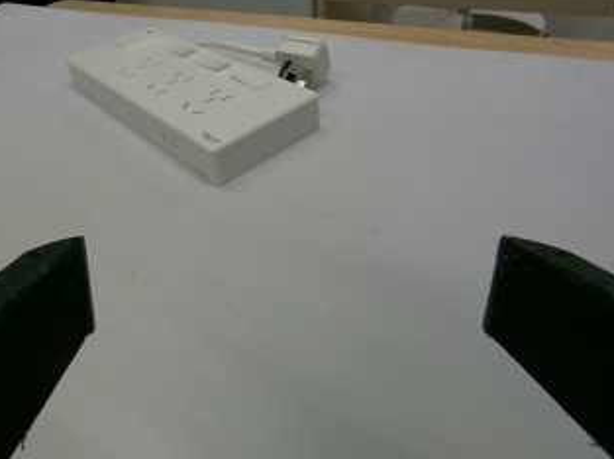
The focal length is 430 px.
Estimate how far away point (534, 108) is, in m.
0.27
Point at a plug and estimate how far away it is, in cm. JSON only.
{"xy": [303, 55], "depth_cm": 30.0}
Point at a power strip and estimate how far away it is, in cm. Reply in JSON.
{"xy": [212, 108], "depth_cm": 26.6}
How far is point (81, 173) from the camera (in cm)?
27.4
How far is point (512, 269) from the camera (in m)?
0.09
